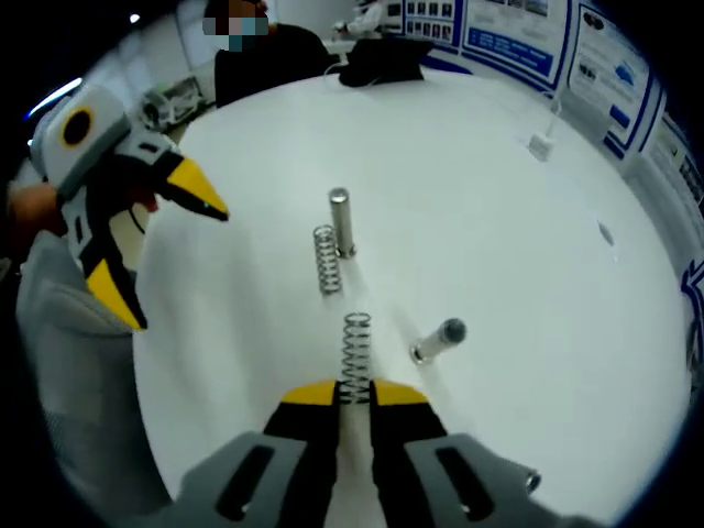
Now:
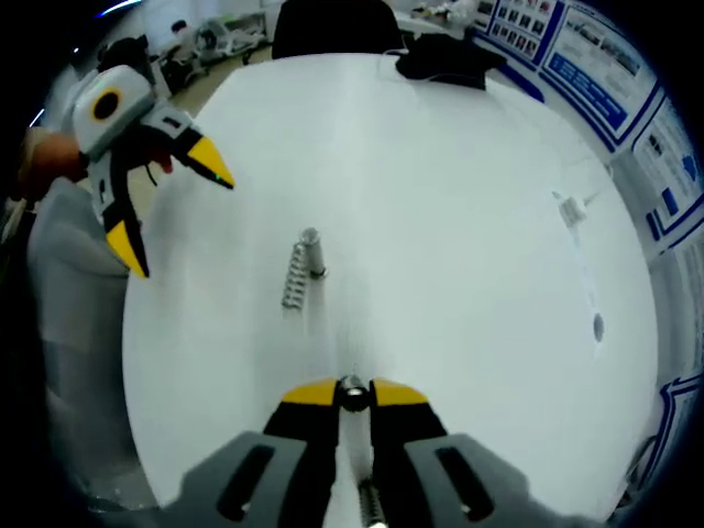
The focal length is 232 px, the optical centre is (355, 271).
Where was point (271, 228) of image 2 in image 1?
[281, 229]
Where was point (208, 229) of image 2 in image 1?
[213, 252]
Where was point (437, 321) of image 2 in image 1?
[474, 261]
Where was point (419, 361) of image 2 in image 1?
[477, 301]
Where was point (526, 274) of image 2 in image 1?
[526, 204]
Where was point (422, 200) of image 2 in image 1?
[413, 170]
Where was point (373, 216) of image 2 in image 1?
[376, 192]
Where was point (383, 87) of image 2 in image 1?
[335, 99]
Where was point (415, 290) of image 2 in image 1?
[442, 240]
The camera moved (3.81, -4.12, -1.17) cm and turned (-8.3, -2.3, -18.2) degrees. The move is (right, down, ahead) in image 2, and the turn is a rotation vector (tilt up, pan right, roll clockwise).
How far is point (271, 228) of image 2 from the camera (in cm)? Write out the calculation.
Same point in image 1: (281, 229)
Lens distortion: small
Corrected for the turn = (281, 229) rotated by (8.3, 2.3, 18.2) degrees = (311, 174)
Shift in y = 174 - 228 = -54 px
Pixels from centre = 174 - 271 = -97 px
Depth = (focal length * move down - pixels from centre * move ahead) / shift = (232 * (-4.12) - (-97) * (-1.17)) / (-54) = (-955.84 - 113.49) / (-54) = -1069.33 / (-54) = 19.8 cm
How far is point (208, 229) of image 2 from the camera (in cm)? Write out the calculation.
Same point in image 1: (213, 252)
Lens distortion: too large to triangulate
Depth ~ 19.4 cm
